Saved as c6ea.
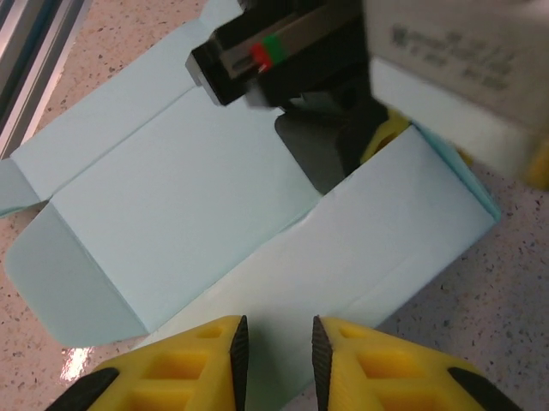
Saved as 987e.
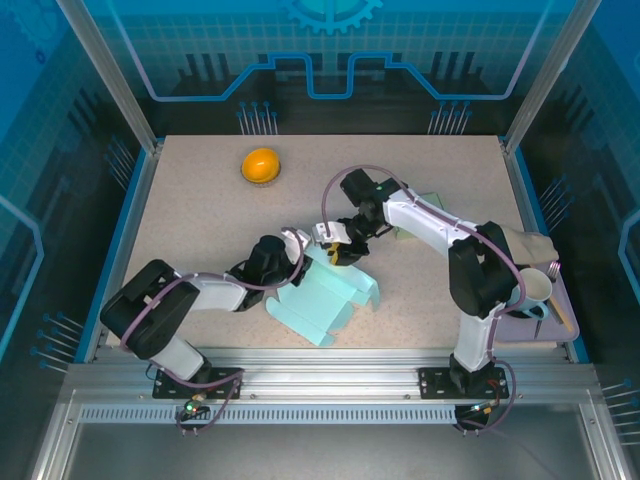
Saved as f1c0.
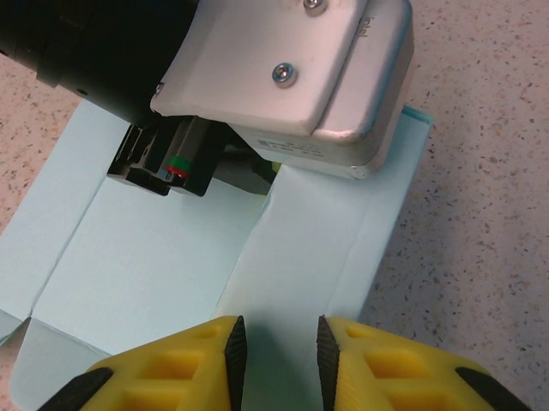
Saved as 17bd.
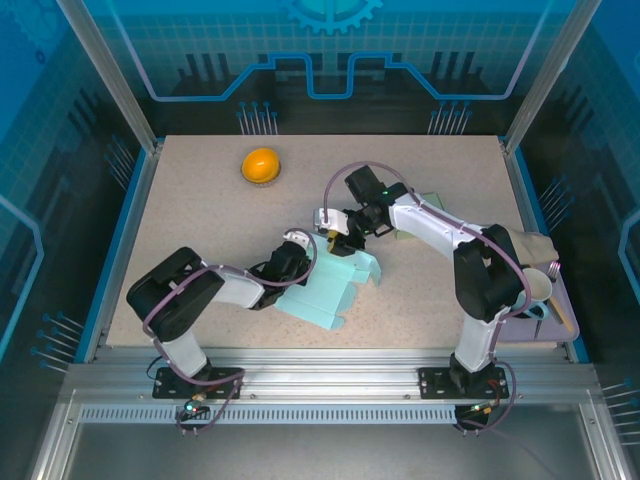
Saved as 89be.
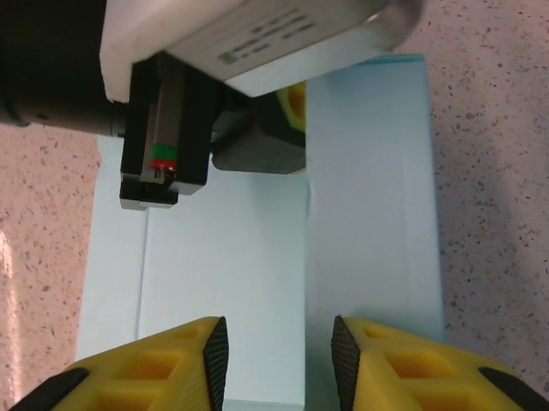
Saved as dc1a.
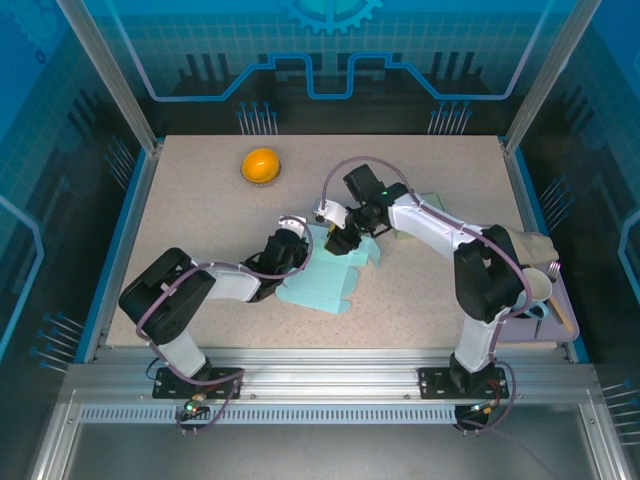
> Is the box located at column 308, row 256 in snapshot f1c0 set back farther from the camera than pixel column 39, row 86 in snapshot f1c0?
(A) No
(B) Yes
(A) No
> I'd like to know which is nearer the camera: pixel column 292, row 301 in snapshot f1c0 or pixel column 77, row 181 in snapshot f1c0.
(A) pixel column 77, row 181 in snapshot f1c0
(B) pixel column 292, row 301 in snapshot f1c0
(B) pixel column 292, row 301 in snapshot f1c0
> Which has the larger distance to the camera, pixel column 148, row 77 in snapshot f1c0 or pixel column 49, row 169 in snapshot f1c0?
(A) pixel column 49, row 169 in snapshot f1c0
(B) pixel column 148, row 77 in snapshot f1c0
(A) pixel column 49, row 169 in snapshot f1c0
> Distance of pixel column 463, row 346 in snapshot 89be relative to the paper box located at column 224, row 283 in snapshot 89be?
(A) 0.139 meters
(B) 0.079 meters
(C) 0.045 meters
(A) 0.139 meters
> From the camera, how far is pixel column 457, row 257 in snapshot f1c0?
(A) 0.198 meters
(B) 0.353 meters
(A) 0.198 meters
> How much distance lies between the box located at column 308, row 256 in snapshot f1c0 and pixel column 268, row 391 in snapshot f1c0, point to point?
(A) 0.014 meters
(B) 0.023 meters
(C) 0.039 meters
(C) 0.039 meters
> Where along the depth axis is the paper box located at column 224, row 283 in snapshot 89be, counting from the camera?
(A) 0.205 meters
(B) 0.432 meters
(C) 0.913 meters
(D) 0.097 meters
(A) 0.205 meters
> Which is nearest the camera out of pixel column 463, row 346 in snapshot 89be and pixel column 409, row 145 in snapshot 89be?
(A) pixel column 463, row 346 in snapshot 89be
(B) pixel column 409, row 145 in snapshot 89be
(B) pixel column 409, row 145 in snapshot 89be
